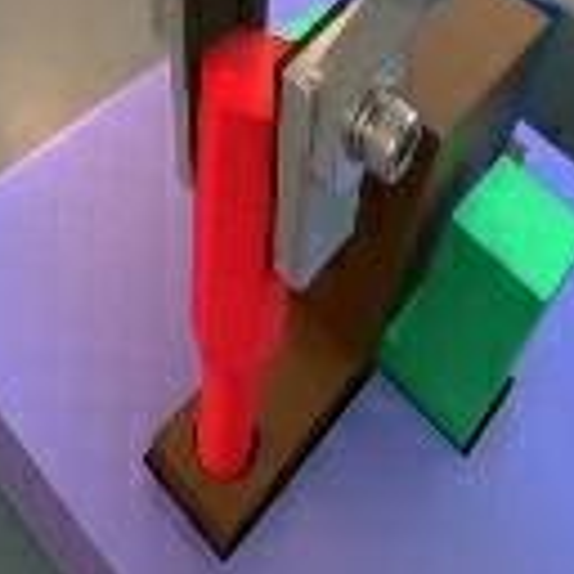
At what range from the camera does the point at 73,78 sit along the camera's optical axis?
0.356 meters

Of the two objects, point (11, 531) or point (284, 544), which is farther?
point (11, 531)

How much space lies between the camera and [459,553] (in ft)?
0.682

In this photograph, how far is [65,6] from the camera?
0.383m

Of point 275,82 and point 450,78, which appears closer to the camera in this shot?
point 275,82

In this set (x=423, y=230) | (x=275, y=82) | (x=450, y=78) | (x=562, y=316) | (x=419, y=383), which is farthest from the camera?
(x=562, y=316)

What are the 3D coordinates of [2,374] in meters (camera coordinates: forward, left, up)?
(0.205, 0.086, -0.020)

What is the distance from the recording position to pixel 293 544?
0.198 metres

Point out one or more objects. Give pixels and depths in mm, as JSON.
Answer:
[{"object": "thin bright red cylindrical peg", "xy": [239, 266], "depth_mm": 147}, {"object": "brown bar", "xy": [338, 329], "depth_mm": 222}, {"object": "large flat purple square board", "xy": [91, 446], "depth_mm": 200}]

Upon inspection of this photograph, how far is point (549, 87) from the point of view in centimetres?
38.2

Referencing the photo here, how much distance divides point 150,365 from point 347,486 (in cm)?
6.7

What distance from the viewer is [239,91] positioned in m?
0.128

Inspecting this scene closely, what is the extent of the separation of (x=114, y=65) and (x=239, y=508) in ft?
0.772

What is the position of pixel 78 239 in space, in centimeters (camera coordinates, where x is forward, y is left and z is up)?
(23.6, 7.2, 1.2)

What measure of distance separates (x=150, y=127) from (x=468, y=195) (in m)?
0.128

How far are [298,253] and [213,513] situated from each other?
76 mm

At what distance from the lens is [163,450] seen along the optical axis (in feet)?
0.638

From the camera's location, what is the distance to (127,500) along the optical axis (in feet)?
0.637
